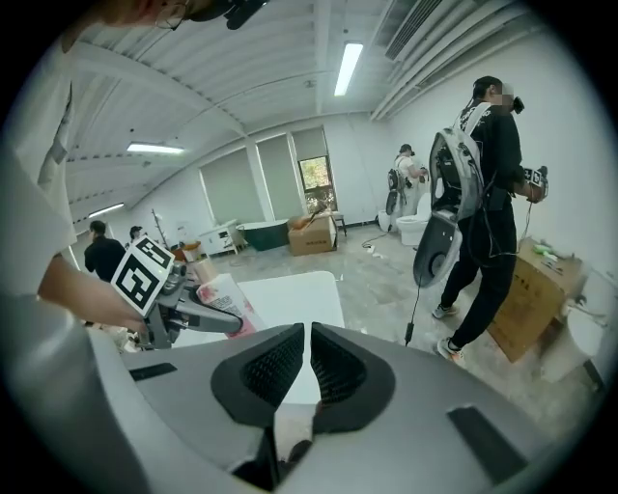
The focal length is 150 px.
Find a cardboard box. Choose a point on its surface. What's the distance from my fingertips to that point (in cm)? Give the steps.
Where the fingertips would meet: at (300, 316), depth ≈ 10.7 cm
Cardboard box: at (316, 237), depth ≈ 242.7 cm
Forward = object depth - fingertip depth = 242.7 - 10.7 = 232.0 cm
Right of the fingertips ≈ 12.1 cm
Down from the fingertips ≈ -22.9 cm
Distance = sqrt(forward^2 + right^2 + down^2) = sqrt(232.0^2 + 12.1^2 + (-22.9)^2) = 233.4 cm
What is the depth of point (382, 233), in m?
2.787
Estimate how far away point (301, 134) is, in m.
2.890
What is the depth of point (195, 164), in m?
2.895
